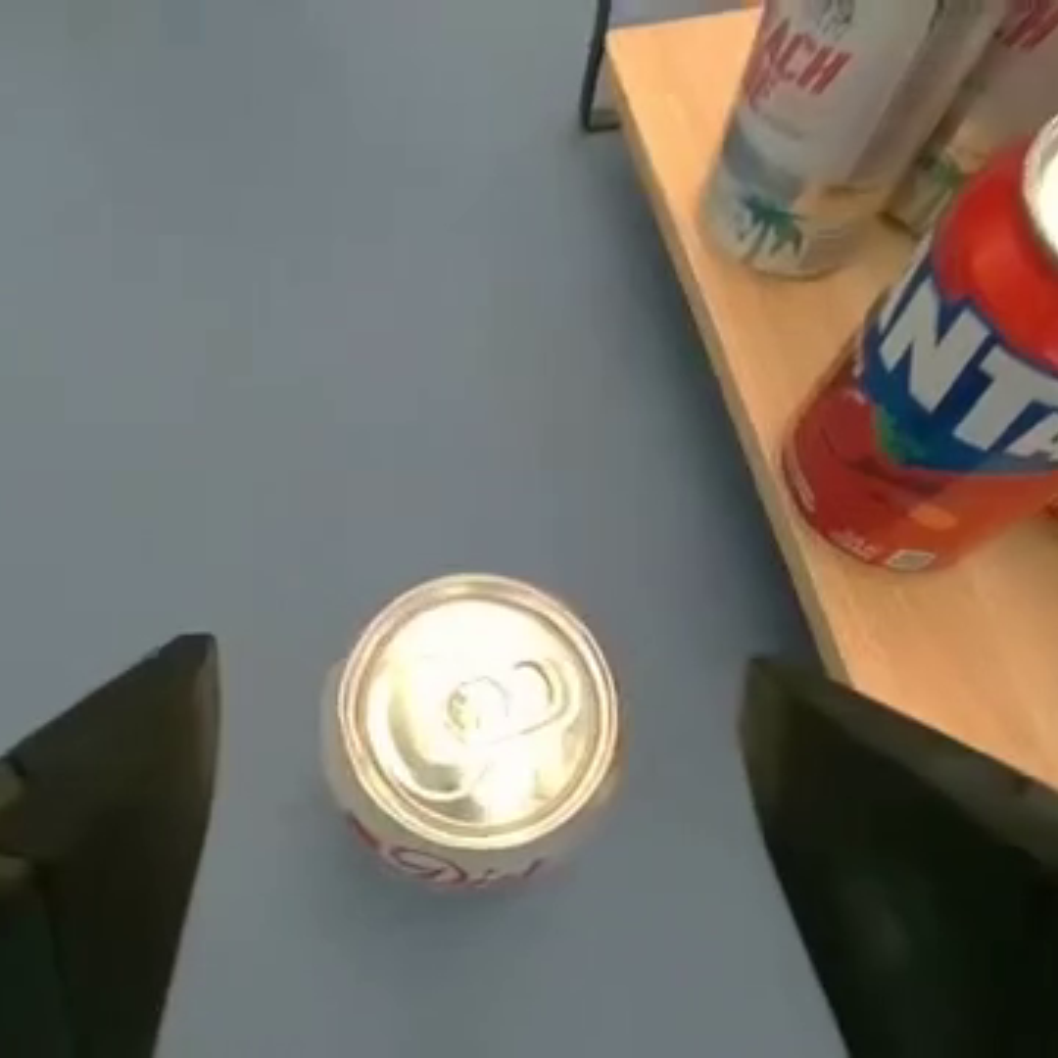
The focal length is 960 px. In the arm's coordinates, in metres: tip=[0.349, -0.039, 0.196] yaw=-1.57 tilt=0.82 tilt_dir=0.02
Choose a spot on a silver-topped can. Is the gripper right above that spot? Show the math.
Silver-topped can: pixel (477, 730)
Where the gripper would land: (467, 822)
Gap right in the picture ≈ 0.002 m
Gap up in the picture ≈ 0.018 m
Picture right, in the arm's axes = (cos(yaw), sin(yaw)) = (cos(-1.57), sin(-1.57)) = (0.001, -1.000)
Picture up, in the arm's axes = (-sin(yaw), cos(yaw)) = (1.000, 0.001)
Move = gap right × picture right + gap up × picture up = 0.002 × (0.001, -1.000) + 0.018 × (1.000, 0.001) = (0.018, -0.002) m
Target = tip + move = (0.349, -0.039) + (0.018, -0.002) = (0.367, -0.041) m
Length of the move = √(0.018² + (-0.002)²) = 0.018 m
Lined up (within 0.02 m)? 0.018 < 0.02, so yes
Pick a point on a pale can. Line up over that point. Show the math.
Pale can: pixel (836, 119)
Where the gripper would land: (467, 822)
Gap right in the picture ≈ 0.110 m
Gap up in the picture ≈ 0.197 m
Picture right, in the arm's axes = (cos(yaw), sin(yaw)) = (cos(-1.57), sin(-1.57)) = (0.001, -1.000)
Picture up, in the arm's axes = (-sin(yaw), cos(yaw)) = (1.000, 0.001)
Move = gap right × picture right + gap up × picture up = 0.110 × (0.001, -1.000) + 0.197 × (1.000, 0.001) = (0.197, -0.110) m
Target = tip + move = (0.349, -0.039) + (0.197, -0.110) = (0.546, -0.149) m
Length of the move = √(0.197² + (-0.110)²) = 0.226 m
Lined up to begin with (within 0.02 m)? 0.226 ≥ 0.02, so no
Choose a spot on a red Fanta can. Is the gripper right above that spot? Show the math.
Red Fanta can: pixel (1044, 324)
Where the gripper would land: (467, 822)
Gap right in the picture ≈ 0.113 m
Gap up in the picture ≈ 0.088 m
Picture right, in the arm's axes = (cos(yaw), sin(yaw)) = (cos(-1.57), sin(-1.57)) = (0.001, -1.000)
Picture up, in the arm's axes = (-sin(yaw), cos(yaw)) = (1.000, 0.001)
Move = gap right × picture right + gap up × picture up = 0.113 × (0.001, -1.000) + 0.088 × (1.000, 0.001) = (0.088, -0.113) m
Target = tip + move = (0.349, -0.039) + (0.088, -0.113) = (0.437, -0.152) m
Length of the move = √(0.088² + (-0.113)²) = 0.143 m
Lined up (within 0.02 m)? 0.143 ≥ 0.02, so no
